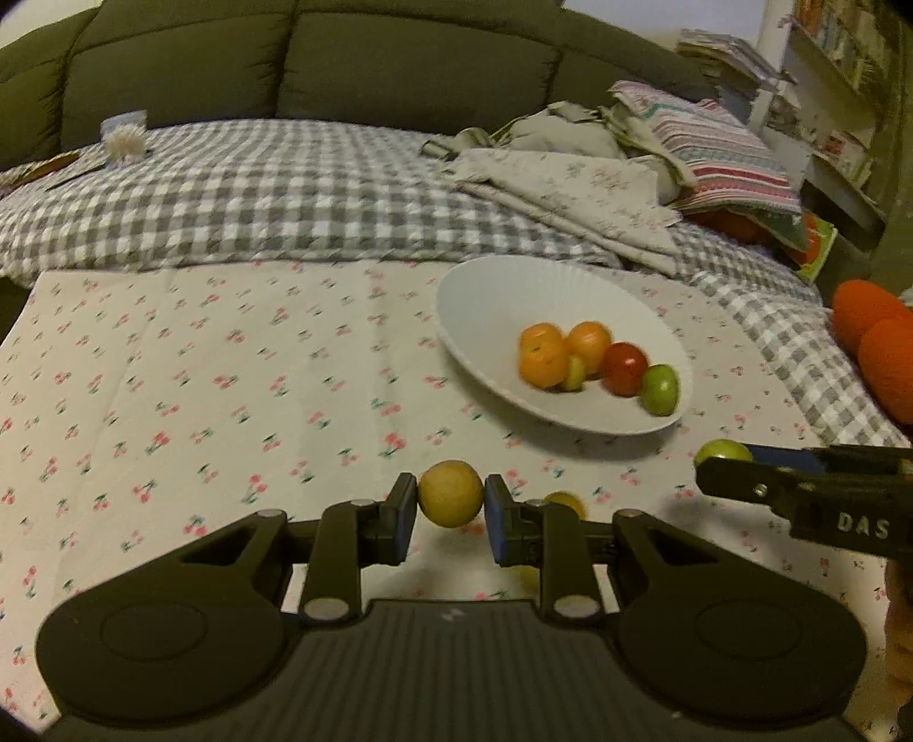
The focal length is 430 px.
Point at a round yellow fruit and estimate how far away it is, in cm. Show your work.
Position in the image: (451, 495)
Endpoints: (450, 460), (450, 527)
Size in the image = 527 − 460 = 67 px
Real size ≈ 2.5 cm
Distance = focal length × real size ÷ size in the image = 430 × 2.5 ÷ 67 = 16.0 cm
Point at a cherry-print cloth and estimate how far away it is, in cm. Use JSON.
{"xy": [166, 405], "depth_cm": 24.1}
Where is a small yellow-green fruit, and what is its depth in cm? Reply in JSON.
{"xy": [718, 449], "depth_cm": 17.9}
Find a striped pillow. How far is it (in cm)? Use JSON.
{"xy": [736, 171], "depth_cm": 54.6}
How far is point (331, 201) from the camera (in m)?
0.395
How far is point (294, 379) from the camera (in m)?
0.281
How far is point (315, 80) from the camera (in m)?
0.688
